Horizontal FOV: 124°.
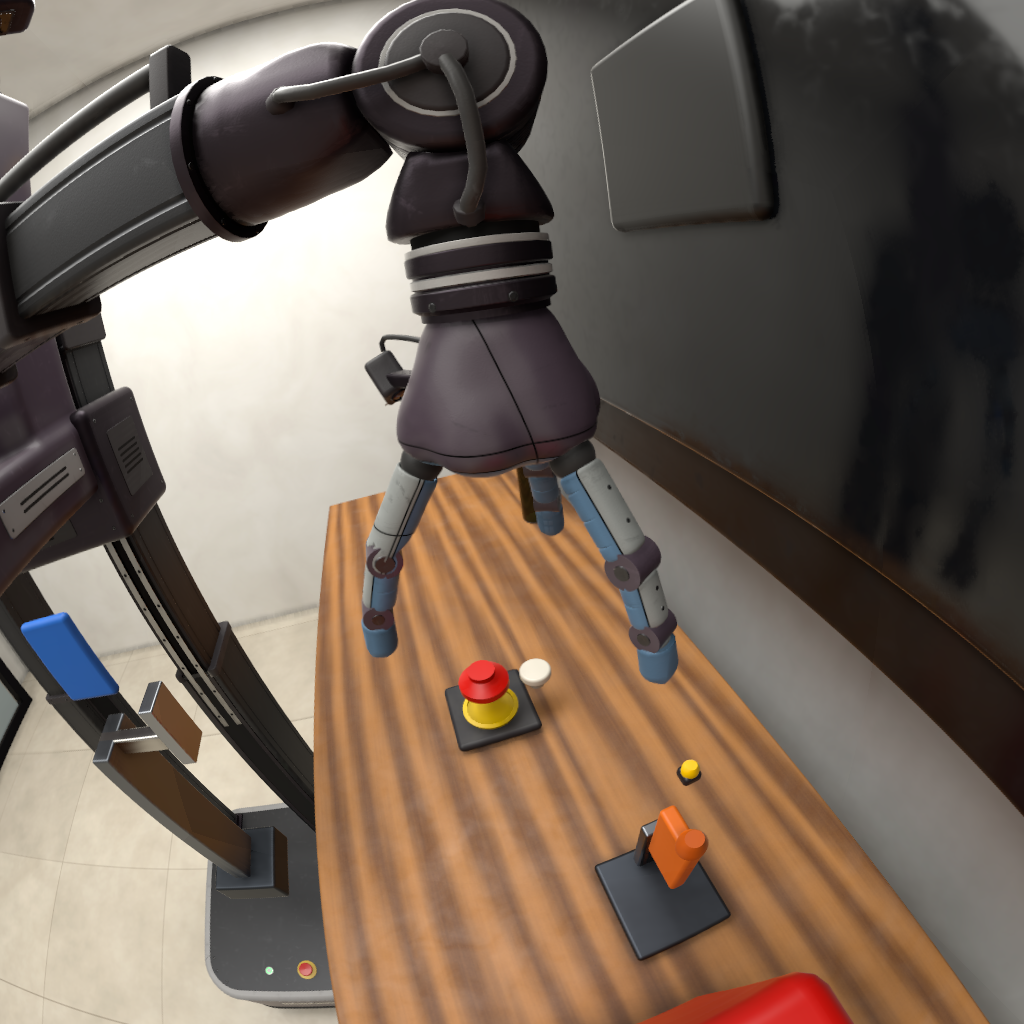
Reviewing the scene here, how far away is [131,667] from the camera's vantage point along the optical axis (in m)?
1.83

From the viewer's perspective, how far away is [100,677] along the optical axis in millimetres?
252

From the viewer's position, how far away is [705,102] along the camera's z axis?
27.9 centimetres

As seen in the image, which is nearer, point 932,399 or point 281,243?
point 932,399

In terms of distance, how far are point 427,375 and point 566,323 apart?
67.9 centimetres

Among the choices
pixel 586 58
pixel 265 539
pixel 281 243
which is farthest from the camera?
pixel 265 539

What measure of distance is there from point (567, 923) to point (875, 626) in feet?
1.40

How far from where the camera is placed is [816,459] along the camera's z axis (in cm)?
34.0

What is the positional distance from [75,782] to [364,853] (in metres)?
1.99

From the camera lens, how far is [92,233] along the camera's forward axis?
0.398ft

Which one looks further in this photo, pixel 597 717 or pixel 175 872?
pixel 175 872

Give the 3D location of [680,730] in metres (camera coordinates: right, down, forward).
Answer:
(0.230, 0.298, 0.571)

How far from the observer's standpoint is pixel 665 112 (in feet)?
1.08

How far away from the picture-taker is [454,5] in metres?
0.09

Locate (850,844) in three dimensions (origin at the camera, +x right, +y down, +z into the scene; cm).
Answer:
(40.0, 39.3, 35.9)

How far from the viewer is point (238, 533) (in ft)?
6.19

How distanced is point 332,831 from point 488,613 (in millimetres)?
466

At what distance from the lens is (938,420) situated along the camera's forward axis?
0.706 feet

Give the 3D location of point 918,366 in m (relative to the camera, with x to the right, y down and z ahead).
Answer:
(0.267, -0.095, 0.220)

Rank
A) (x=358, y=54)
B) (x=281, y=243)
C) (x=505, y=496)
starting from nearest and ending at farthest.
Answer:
(x=358, y=54) < (x=505, y=496) < (x=281, y=243)

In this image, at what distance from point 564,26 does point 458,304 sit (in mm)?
673

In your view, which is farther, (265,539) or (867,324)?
(265,539)

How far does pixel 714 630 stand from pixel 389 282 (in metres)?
1.62
